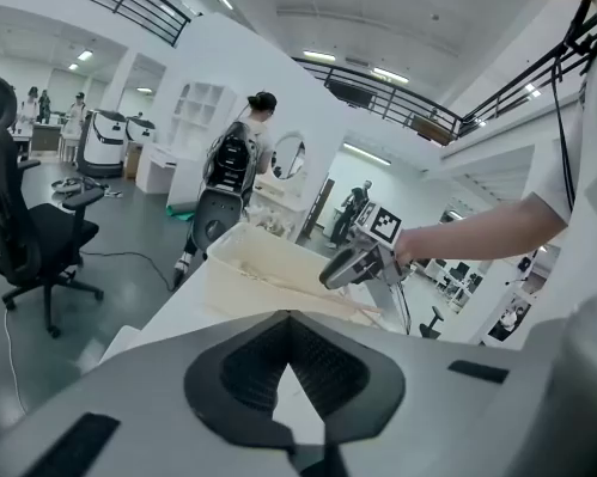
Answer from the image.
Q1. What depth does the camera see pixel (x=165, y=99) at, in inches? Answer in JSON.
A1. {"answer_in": 90.7}

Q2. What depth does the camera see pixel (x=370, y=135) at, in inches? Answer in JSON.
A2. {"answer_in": 124.6}

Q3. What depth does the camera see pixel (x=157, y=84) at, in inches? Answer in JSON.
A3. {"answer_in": 102.5}

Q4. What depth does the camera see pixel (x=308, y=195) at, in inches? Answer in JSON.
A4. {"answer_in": 87.9}

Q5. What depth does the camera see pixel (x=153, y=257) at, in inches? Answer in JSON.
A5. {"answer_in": 55.6}

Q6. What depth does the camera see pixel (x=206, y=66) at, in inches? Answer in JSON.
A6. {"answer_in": 79.6}

